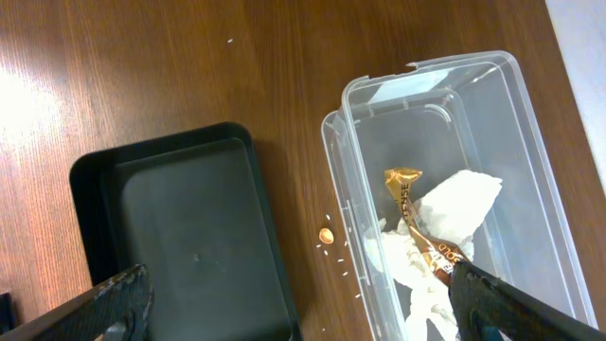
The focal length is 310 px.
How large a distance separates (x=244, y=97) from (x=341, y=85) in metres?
0.12

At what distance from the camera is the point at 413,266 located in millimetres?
355

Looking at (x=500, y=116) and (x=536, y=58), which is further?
(x=536, y=58)

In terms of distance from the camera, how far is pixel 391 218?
1.259ft

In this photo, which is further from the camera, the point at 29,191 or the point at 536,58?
the point at 536,58

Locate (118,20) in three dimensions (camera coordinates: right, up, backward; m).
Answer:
(-0.223, 0.182, -0.367)

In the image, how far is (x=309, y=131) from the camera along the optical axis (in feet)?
1.26

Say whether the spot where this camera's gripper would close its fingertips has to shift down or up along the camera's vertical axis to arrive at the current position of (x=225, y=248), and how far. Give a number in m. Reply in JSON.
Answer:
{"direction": "down", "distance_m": 0.055}

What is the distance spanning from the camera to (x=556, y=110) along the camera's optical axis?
1.415ft

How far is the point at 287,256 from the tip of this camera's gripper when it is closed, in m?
0.28

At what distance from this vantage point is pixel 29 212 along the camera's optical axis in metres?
0.33

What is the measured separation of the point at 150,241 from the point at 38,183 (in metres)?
0.14

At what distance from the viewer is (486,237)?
393 millimetres

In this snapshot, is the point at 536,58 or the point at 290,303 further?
the point at 536,58

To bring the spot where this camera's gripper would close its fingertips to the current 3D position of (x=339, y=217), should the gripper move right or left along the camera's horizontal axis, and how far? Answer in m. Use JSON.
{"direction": "right", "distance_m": 0.044}

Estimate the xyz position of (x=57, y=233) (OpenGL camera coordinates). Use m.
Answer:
(-0.272, -0.068, -0.336)

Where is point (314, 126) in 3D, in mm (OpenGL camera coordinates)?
(13, 56, -384)

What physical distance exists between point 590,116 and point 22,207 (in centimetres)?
72.2

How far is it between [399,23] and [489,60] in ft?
0.48

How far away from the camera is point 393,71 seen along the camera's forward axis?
40.6 centimetres

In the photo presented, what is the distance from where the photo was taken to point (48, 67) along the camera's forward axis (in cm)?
35.1

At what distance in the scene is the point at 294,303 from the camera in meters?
0.35

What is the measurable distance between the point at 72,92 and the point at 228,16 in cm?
20.4

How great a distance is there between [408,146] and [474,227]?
12.5 centimetres

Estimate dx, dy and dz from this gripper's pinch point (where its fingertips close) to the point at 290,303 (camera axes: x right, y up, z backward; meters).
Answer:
(-0.015, -0.117, -0.256)
